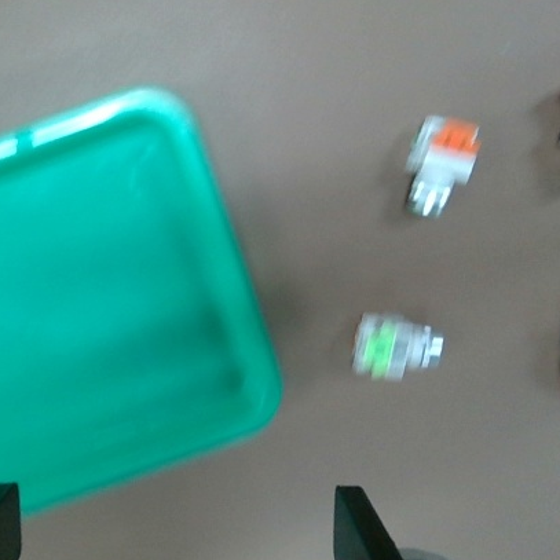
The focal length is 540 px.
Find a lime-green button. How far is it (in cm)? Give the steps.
Pixel: (394, 348)
Edge pixels: (392, 380), (402, 318)
Apparent size = sqrt((402 - 392)^2 + (380 - 318)^2) = 63 px
True size ≈ 5.1 cm
Depth = focal length * true size / apparent size = 540 * 5.1 / 63 = 43.7 cm
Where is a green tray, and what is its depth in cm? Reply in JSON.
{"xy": [17, 332], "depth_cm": 40.9}
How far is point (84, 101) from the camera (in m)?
0.371
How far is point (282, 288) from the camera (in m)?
0.417
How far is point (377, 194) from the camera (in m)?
0.404
